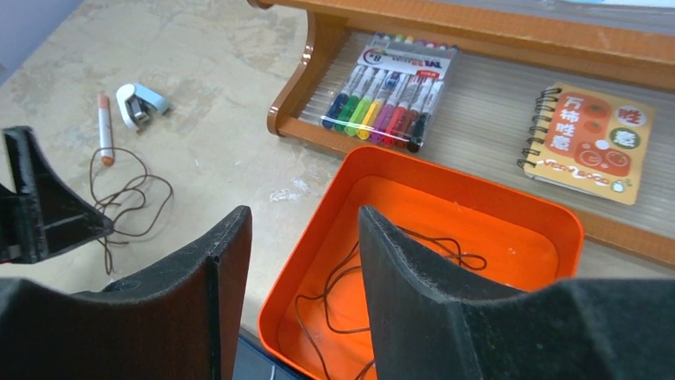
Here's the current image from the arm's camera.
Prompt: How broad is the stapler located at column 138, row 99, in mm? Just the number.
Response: 49

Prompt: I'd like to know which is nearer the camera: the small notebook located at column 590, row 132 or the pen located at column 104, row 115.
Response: small notebook

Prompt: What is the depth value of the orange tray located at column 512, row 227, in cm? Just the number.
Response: 32.7

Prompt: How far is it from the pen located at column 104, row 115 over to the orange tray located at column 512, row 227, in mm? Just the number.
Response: 496

